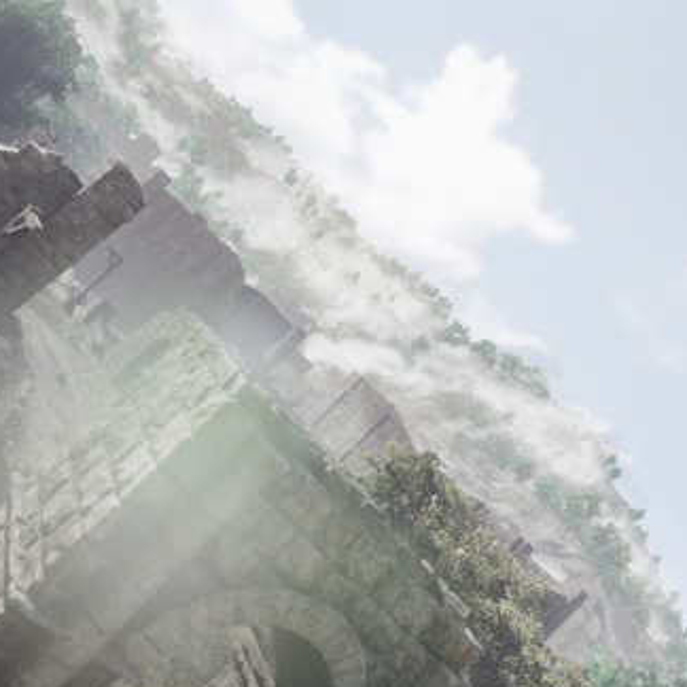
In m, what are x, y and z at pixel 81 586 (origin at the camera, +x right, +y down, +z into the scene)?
(-3.35, 3.04, 8.53)

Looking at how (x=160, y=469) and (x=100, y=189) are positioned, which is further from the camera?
(x=100, y=189)

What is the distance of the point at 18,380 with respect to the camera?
20007mm

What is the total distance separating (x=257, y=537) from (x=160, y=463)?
186cm

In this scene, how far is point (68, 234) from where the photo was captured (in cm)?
1684

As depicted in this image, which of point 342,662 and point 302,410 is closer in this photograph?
point 342,662

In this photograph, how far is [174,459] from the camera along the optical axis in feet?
27.9

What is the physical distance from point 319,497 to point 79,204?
11.1 meters

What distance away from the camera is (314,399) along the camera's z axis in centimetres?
5708

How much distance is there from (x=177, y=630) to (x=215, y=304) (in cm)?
5286

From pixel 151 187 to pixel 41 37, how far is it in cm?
1765

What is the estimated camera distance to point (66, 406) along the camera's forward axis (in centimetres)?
2504

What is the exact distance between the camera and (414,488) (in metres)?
21.7

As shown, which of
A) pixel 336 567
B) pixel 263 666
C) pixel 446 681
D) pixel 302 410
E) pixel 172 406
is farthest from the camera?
pixel 302 410

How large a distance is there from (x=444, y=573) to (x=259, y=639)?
9.59 m

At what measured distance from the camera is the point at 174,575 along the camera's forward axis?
907cm

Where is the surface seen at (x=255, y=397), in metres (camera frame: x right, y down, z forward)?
(-1.18, 0.67, 8.77)

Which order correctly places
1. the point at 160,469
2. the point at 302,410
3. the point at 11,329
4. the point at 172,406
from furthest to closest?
the point at 302,410, the point at 11,329, the point at 172,406, the point at 160,469

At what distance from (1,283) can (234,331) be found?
4420cm

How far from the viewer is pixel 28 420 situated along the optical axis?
1986cm

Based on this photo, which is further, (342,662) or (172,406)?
(342,662)

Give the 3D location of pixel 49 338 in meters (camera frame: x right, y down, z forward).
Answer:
(-13.91, -0.32, 30.88)

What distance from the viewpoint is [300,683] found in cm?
1182
